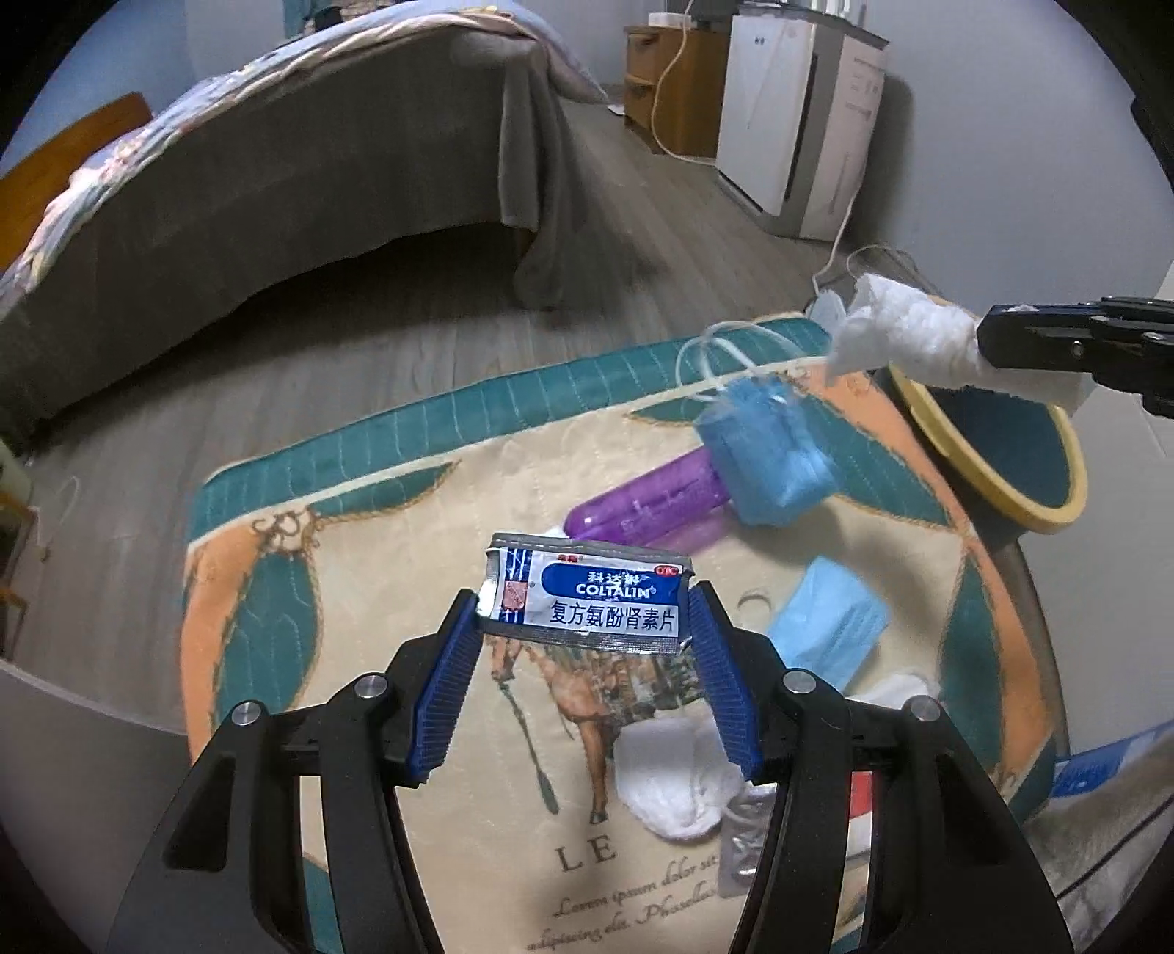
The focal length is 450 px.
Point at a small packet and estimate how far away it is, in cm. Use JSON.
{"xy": [588, 594], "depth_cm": 11.4}
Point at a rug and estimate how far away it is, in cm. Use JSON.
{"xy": [336, 548], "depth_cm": 22.1}
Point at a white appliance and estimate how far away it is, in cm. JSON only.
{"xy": [805, 150], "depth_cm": 70.2}
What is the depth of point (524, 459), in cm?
25.1
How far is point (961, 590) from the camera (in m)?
0.20
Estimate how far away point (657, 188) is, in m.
1.02
